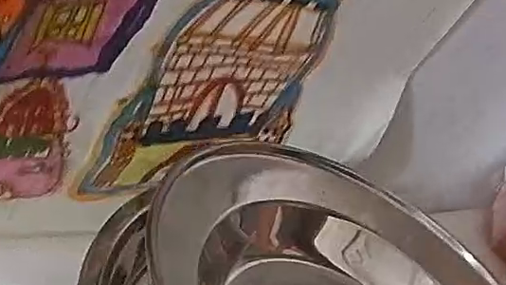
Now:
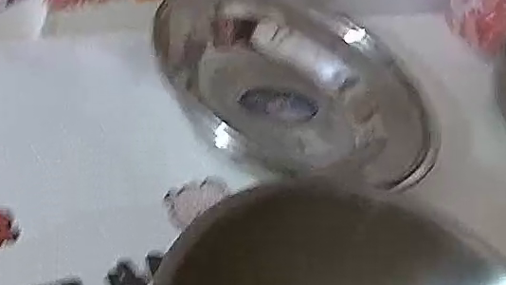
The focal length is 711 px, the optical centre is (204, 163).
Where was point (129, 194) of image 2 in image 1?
out of view
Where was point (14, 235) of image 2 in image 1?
out of view
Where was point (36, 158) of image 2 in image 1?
out of view
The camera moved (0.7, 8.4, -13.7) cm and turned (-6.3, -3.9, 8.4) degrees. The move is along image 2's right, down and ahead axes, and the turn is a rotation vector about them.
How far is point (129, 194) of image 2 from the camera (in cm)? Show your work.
In image 1: out of view, so can't triangulate
Estimated depth ≈ 31.8 cm
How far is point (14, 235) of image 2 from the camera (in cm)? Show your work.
In image 1: out of view, so can't triangulate
Estimated depth ≈ 28.1 cm
